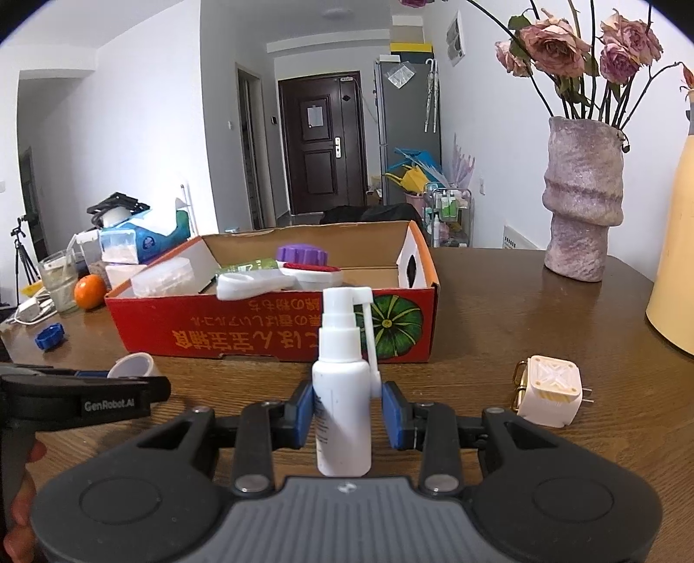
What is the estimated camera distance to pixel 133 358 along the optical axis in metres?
0.211

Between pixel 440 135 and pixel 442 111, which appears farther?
pixel 440 135

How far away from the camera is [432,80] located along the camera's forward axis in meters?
2.257

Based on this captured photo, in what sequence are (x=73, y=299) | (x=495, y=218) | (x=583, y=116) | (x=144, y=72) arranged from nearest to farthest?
(x=583, y=116) < (x=73, y=299) < (x=495, y=218) < (x=144, y=72)

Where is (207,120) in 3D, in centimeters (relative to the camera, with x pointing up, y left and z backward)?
(167.6, 122.1, -224.3)

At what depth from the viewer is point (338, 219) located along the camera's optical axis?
1475 mm

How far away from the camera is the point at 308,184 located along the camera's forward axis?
447.6cm

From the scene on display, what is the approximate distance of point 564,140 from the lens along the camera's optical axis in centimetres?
32.8

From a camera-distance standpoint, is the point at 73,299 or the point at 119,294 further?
the point at 73,299

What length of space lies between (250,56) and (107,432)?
168.41 inches

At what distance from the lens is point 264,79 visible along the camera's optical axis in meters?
3.343

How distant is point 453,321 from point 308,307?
0.162 meters

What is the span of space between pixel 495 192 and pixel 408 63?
1828 millimetres

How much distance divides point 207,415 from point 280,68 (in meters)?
5.063

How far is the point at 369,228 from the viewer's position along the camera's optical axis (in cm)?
43.9

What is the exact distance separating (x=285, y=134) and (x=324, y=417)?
16.002 feet

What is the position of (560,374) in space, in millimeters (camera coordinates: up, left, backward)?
(-43, -148, -188)

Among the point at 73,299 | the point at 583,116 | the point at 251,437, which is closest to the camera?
the point at 251,437

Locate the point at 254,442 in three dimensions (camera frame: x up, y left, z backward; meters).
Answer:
(-0.032, 0.023, -0.072)

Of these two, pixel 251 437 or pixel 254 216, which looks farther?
pixel 254 216

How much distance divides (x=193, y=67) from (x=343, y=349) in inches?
119.78

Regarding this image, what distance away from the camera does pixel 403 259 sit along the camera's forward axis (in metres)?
0.422

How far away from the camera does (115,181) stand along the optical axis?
2375 millimetres
